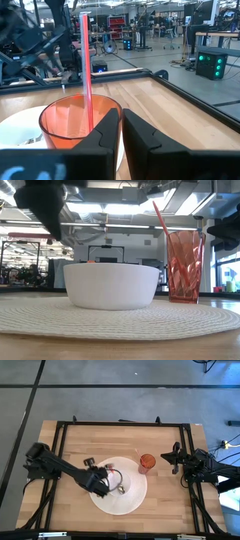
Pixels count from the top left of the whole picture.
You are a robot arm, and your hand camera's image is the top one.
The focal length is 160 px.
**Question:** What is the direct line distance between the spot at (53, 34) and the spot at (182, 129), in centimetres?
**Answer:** 41.0 cm

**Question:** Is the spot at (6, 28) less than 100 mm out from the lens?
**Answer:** no

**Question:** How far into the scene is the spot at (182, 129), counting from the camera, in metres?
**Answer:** 0.408 m

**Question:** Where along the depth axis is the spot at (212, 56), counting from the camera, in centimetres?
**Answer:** 310.6 cm

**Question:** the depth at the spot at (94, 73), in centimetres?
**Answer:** 90.1 cm

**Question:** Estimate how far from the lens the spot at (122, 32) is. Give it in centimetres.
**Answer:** 492.3 cm

